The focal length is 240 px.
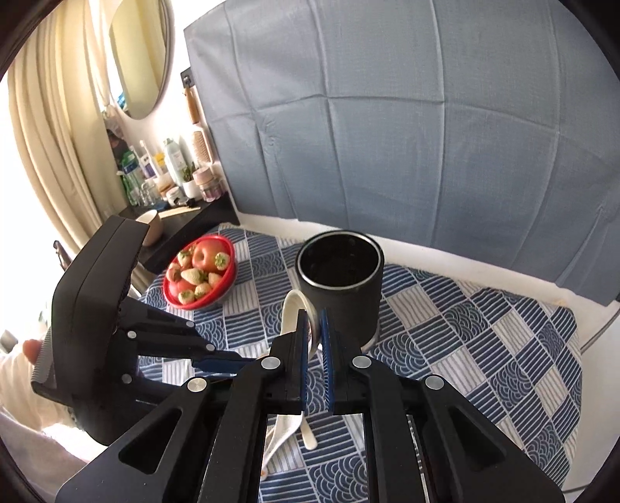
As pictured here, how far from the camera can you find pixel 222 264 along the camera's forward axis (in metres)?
0.414

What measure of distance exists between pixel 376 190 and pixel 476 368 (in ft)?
1.228

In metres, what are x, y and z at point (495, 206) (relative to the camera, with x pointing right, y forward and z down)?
(0.332, 0.322, -0.091)

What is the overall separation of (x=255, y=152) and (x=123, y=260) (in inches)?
20.63

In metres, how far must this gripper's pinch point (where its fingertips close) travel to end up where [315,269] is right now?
0.191

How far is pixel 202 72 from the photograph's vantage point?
1.394ft

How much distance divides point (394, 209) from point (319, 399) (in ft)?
1.223

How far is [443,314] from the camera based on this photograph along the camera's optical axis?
361mm

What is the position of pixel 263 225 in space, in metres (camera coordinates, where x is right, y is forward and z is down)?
(-0.138, 0.704, -0.095)

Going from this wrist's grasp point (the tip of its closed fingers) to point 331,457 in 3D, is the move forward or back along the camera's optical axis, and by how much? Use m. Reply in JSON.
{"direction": "forward", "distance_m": 0.101}

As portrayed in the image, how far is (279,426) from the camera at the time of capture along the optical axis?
0.892ft

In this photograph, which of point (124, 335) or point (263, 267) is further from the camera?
point (263, 267)

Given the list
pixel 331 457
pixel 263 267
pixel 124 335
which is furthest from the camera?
pixel 263 267

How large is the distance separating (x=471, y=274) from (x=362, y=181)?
0.985 ft

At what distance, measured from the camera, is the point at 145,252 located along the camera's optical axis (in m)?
0.539

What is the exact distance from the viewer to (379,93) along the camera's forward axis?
312 mm

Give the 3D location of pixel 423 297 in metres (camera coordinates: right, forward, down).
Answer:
(0.208, 0.395, 0.074)

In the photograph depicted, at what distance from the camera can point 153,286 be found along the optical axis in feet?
1.705

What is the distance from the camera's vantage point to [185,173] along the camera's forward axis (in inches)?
25.71

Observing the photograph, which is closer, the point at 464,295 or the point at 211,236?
the point at 464,295

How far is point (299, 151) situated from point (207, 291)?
13.34 inches

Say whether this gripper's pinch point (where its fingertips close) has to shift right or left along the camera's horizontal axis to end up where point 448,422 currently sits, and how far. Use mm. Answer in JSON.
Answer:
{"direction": "right", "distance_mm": 37}

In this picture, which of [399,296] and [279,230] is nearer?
[399,296]

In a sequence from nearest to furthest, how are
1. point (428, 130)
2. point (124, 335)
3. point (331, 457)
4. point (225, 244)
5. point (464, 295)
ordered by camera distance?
point (124, 335)
point (331, 457)
point (428, 130)
point (464, 295)
point (225, 244)

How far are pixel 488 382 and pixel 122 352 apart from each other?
0.443 metres

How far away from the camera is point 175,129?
1.995 feet

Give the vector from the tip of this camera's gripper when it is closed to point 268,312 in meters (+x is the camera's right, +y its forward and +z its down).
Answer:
(-0.077, 0.300, 0.067)
